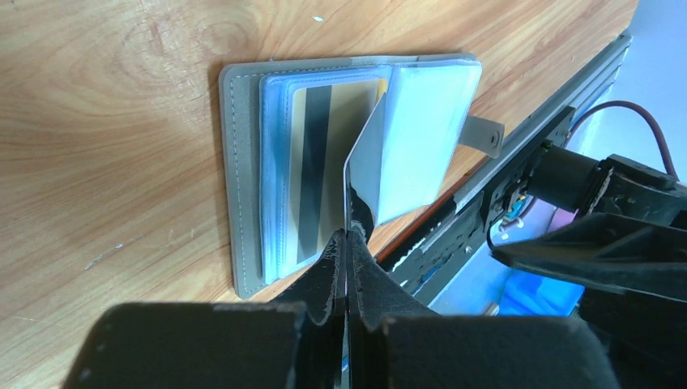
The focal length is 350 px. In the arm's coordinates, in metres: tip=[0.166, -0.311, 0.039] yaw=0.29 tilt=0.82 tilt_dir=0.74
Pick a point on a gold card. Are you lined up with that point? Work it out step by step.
Gold card: at (301, 162)
Spot straight below the gripper: (310, 214)
Gap right in the picture ~ -0.003 m
Gap up in the picture ~ 0.029 m
Picture right, in the arm's axes = (cos(yaw), sin(yaw)) = (cos(0.29), sin(0.29)) = (0.958, 0.286)
Picture up, in the arm's axes = (-sin(yaw), cos(yaw)) = (-0.286, 0.958)
Move = gap right * picture right + gap up * picture up = -0.003 * (0.958, 0.286) + 0.029 * (-0.286, 0.958) = (-0.011, 0.027) m
New position = tip + move = (0.166, -0.311) + (-0.011, 0.027) = (0.155, -0.284) m
Distance to move = sqrt((-0.011)**2 + 0.027**2) = 0.029 m
Lined up (within 0.02 m)? 0.029 >= 0.02, so no
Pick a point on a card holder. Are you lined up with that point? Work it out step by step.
Card holder: at (243, 178)
Spot straight below the gripper: (310, 214)
Gap right in the picture ~ -0.028 m
Gap up in the picture ~ 0.030 m
Picture right, in the arm's axes = (cos(yaw), sin(yaw)) = (cos(0.29), sin(0.29)) = (0.958, 0.286)
Picture up, in the arm's axes = (-sin(yaw), cos(yaw)) = (-0.286, 0.958)
Move = gap right * picture right + gap up * picture up = -0.028 * (0.958, 0.286) + 0.030 * (-0.286, 0.958) = (-0.035, 0.021) m
New position = tip + move = (0.166, -0.311) + (-0.035, 0.021) = (0.131, -0.290) m
Distance to move = sqrt((-0.035)**2 + 0.021**2) = 0.041 m
Lined up (within 0.02 m)? 0.041 >= 0.02, so no
